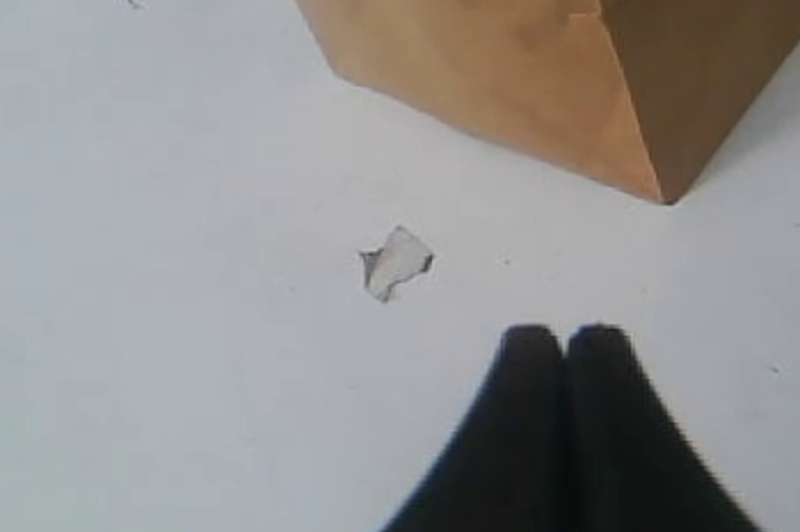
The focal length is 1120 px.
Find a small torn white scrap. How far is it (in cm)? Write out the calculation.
Pixel: (405, 256)
Edges: (365, 284), (421, 241)
Apparent size = sqrt((421 - 365)^2 + (284 - 241)^2) = 71 px
True size: about 2.0 cm
Distance = focal length * true size / apparent size = 1120 * 2.0 / 71 = 31.5 cm
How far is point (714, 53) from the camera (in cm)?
30.3
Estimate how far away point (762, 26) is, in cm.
32.0
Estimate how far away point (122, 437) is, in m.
0.297
